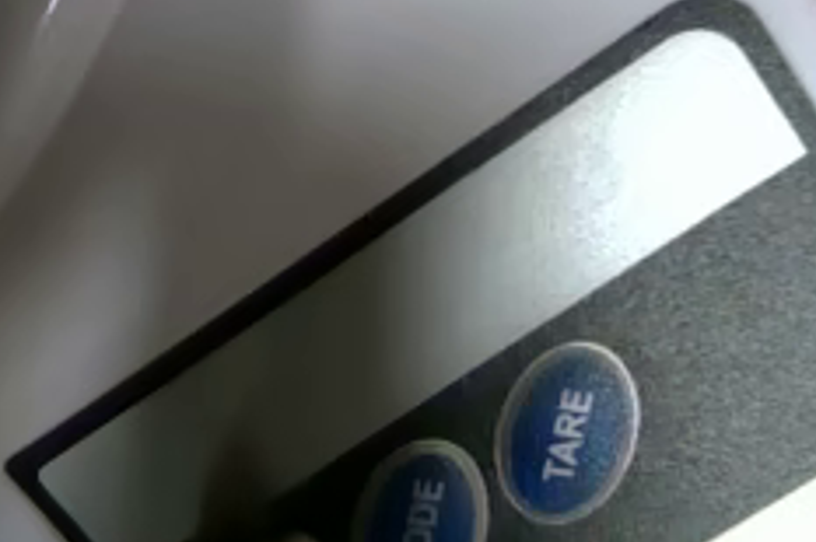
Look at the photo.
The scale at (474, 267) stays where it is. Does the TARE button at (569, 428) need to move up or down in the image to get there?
Up
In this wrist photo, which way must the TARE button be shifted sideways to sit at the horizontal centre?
Left
